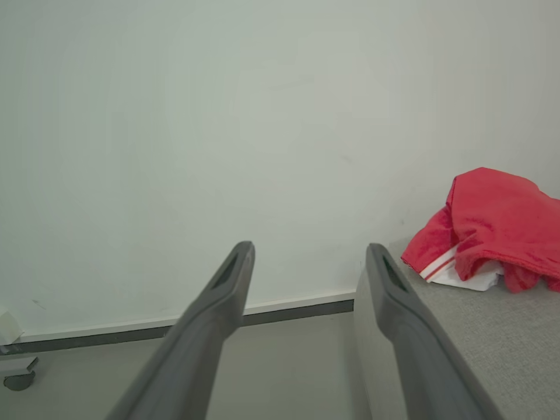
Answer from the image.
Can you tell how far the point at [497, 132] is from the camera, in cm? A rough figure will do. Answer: Roughly 60 centimetres.
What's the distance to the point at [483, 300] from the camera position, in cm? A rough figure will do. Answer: It's about 28 centimetres away.
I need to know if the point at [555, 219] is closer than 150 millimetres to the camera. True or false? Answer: False
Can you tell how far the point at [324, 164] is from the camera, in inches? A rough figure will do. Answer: About 26 inches.
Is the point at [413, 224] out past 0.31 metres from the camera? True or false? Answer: True
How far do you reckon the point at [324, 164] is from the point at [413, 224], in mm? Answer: Approximately 277 millimetres.
